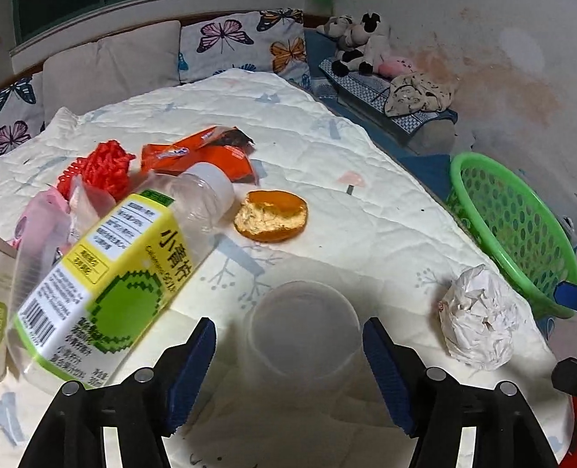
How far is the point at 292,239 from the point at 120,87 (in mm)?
980

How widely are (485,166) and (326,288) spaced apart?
1.168 feet

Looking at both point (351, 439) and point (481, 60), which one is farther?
point (481, 60)

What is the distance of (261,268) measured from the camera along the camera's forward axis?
16.9 centimetres

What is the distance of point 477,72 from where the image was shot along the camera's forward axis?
27.56 inches

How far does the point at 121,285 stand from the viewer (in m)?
0.104

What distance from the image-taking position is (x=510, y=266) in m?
0.184

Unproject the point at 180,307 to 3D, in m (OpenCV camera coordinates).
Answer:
(-0.064, 0.042, 0.146)

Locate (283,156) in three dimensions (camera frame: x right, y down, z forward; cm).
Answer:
(-0.5, -7.5, 25.7)

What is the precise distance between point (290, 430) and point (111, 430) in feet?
0.319

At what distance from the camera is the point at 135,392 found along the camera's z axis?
0.196 feet

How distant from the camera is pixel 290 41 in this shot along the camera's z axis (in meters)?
0.942

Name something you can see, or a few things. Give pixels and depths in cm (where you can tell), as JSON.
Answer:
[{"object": "white quilt", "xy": [332, 165], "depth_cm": 25.4}, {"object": "orange peel", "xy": [271, 216], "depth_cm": 17.8}, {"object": "clear plastic cup", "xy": [304, 332]}, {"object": "orange wrapper", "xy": [200, 156]}, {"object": "yellow-green label", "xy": [112, 284], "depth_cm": 10.0}]

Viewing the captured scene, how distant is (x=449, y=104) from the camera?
0.836m

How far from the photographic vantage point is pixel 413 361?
0.079 meters

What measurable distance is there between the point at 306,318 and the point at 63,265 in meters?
0.133

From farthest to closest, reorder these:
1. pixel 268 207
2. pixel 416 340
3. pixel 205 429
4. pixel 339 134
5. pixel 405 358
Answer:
pixel 339 134, pixel 268 207, pixel 416 340, pixel 205 429, pixel 405 358

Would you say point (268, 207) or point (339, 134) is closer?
point (268, 207)
